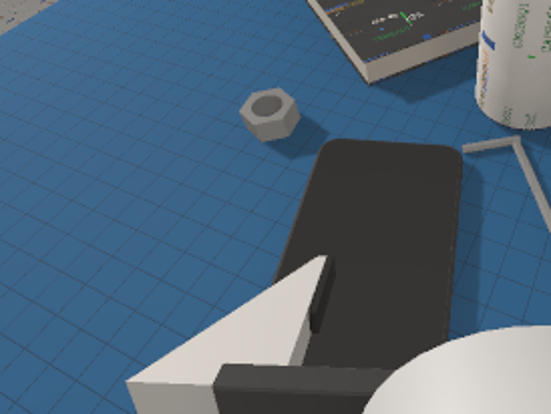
- Which is nearer to us in this shot, the hex key @ 537,195 or the nut @ 270,105? Answer in a sentence.
- The hex key is nearer the lens.
- So is the phone @ 377,288 further from the camera than 4.3 in, would you say?
- yes
- Do you think pixel 71,25 or pixel 346,29 is closer to the camera? Tell me briefly.
- Should be pixel 346,29.
- Estimate how far from the lens pixel 230,171 is. Tell me briefly.
- Around 9.8 in.
